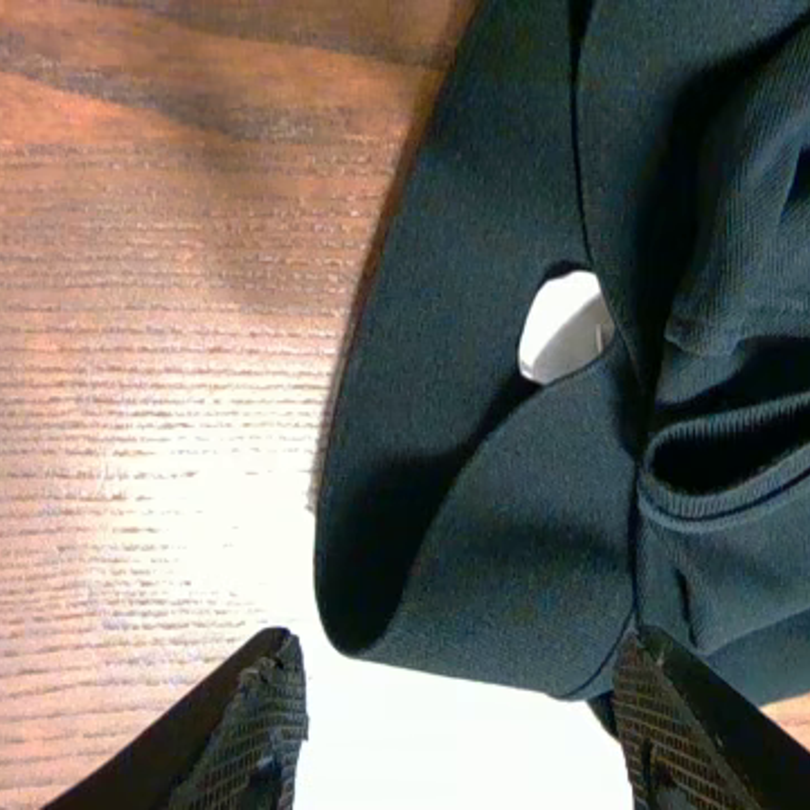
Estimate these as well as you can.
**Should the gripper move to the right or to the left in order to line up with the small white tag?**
Right

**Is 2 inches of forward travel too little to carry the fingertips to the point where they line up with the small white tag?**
Yes

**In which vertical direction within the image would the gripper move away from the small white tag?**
Down

